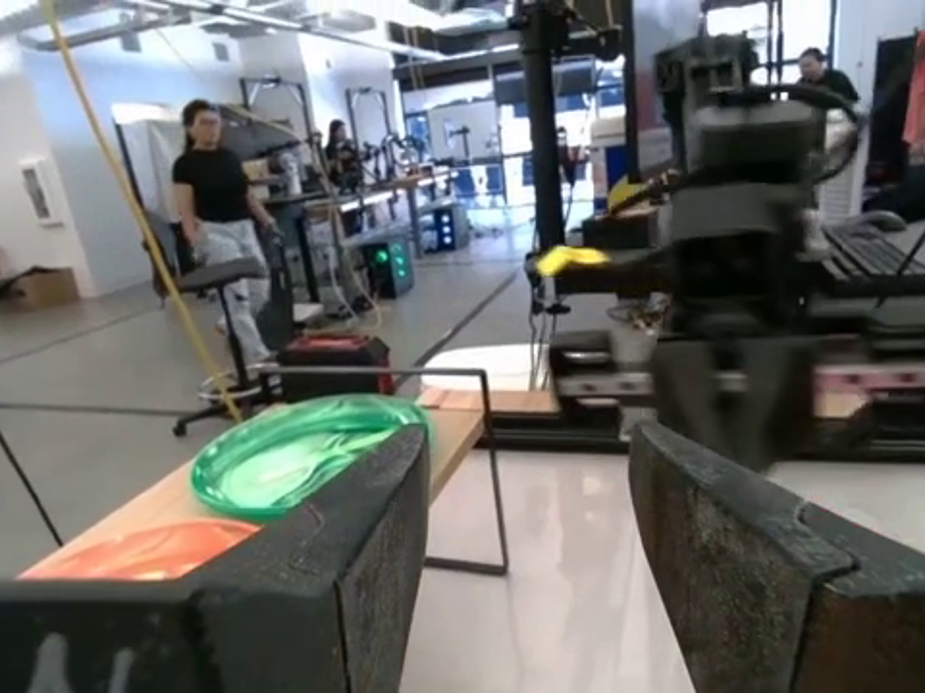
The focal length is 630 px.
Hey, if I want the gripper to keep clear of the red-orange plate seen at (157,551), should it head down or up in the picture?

Up

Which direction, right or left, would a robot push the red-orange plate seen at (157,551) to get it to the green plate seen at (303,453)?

Right

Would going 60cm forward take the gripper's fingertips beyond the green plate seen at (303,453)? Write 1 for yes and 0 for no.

1

